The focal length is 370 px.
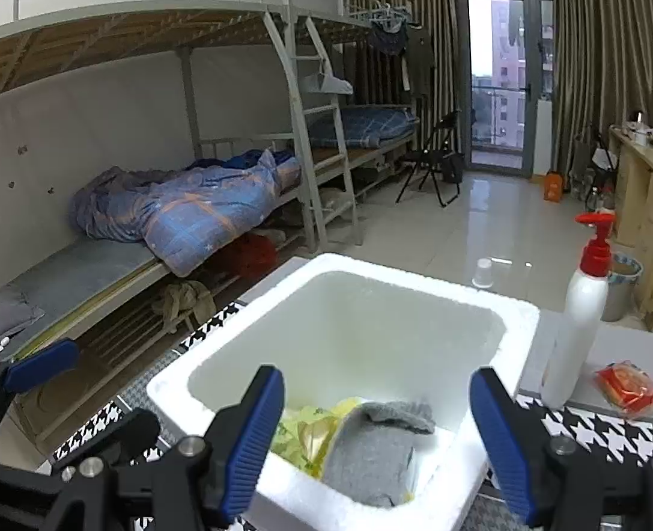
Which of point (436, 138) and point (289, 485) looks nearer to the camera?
point (289, 485)

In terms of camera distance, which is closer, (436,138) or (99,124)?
(99,124)

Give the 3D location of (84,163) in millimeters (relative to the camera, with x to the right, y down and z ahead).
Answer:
(-1485, -616, 1819)

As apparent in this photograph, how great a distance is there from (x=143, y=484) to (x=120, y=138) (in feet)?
8.101

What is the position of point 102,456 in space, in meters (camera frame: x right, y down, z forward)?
(-0.089, 0.070, 0.108)

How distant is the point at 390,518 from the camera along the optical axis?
11.0 cm

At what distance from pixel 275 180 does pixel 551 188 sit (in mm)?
2450

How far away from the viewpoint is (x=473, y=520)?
22.4 cm

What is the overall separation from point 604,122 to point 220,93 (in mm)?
3392

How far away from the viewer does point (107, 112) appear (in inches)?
73.42

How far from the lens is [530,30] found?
8.785ft

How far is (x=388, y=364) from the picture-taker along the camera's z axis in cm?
28.1

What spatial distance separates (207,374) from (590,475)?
19.8cm

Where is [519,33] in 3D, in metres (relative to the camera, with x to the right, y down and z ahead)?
(1.825, -2.366, 2.775)

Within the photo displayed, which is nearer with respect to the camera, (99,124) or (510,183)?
(99,124)

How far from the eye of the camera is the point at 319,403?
29.3 centimetres

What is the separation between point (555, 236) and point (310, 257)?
169.3cm

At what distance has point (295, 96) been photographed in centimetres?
171.9

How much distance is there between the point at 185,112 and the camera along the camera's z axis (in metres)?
2.372

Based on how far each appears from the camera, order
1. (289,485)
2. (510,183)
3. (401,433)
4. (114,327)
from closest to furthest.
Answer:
(289,485) → (401,433) → (114,327) → (510,183)

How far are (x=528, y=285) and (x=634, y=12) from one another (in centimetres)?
297.2

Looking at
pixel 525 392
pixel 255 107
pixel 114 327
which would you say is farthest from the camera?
pixel 255 107

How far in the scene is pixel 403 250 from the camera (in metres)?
2.246
